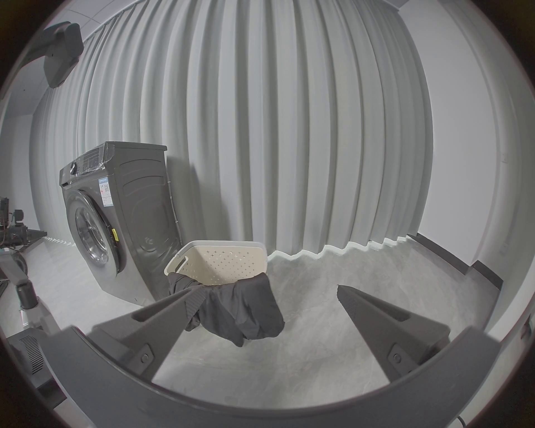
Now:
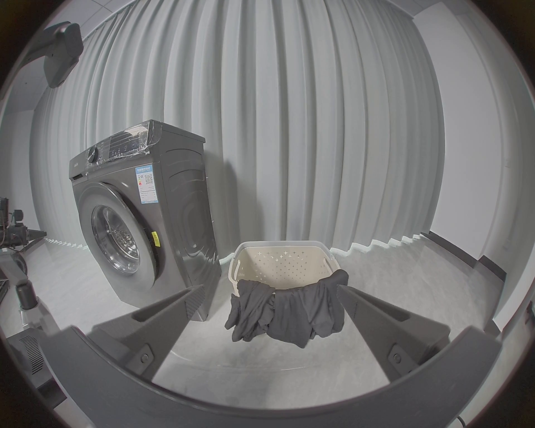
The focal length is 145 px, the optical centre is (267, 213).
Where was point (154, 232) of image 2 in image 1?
[113, 229]
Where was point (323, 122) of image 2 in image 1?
[285, 121]
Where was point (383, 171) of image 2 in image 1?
[355, 169]
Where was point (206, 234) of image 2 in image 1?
[167, 232]
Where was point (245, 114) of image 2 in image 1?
[206, 120]
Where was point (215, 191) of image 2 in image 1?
[181, 194]
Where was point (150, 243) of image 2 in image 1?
[112, 239]
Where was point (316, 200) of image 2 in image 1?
[280, 200]
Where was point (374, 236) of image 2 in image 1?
[351, 239]
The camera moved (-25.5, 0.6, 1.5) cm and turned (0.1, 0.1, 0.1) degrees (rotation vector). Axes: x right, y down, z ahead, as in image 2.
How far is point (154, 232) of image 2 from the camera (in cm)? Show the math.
Match in image 1: (113, 229)
Lens distortion: too large to triangulate
Estimated depth ≈ 39.1 cm
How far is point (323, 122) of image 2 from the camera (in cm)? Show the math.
Match in image 1: (285, 121)
Lens distortion: too large to triangulate
Estimated depth ≈ 80.8 cm
